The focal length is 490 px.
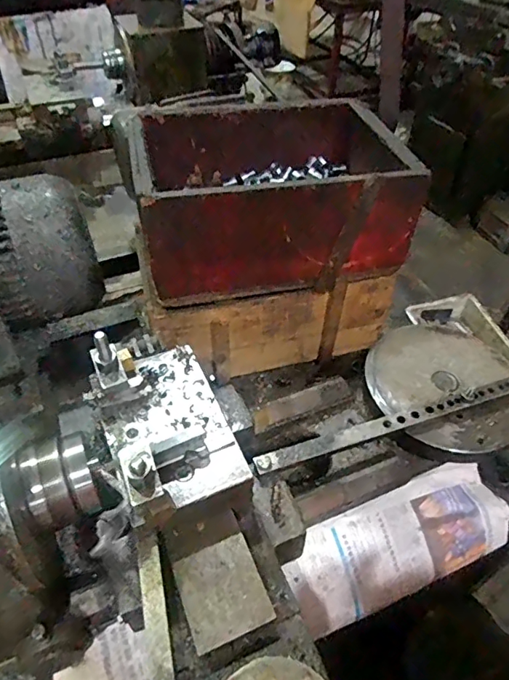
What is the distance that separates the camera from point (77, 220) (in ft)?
1.994

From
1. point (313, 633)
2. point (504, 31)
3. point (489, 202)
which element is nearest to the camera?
point (313, 633)

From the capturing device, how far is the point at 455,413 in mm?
550

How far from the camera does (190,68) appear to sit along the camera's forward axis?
115.1 cm

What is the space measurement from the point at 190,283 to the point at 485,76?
1993 millimetres

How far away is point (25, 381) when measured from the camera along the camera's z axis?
65.6 centimetres

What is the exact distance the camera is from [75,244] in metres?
0.610

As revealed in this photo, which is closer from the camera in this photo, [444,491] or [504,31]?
[444,491]

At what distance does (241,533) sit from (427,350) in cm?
33.6

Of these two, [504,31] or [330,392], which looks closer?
[330,392]

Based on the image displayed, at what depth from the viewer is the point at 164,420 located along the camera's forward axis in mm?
479

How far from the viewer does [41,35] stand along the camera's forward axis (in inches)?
91.71

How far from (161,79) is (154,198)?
78.2cm

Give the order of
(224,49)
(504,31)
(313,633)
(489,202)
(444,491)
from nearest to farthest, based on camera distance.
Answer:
(313,633), (444,491), (224,49), (504,31), (489,202)

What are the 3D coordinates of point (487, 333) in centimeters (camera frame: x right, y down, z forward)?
(38.4, -1.0, 80.0)

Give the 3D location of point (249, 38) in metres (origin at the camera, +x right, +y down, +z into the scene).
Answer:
(-0.012, -0.767, 1.239)

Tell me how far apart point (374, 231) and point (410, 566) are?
410 millimetres

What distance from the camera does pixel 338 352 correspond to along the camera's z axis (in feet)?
2.572

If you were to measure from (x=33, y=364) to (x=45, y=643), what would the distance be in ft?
1.210

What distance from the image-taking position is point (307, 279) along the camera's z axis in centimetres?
64.9

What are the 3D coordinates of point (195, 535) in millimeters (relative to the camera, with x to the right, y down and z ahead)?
(-54, 178, 443)

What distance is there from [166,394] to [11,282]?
0.833 ft

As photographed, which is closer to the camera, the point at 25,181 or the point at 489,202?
the point at 25,181
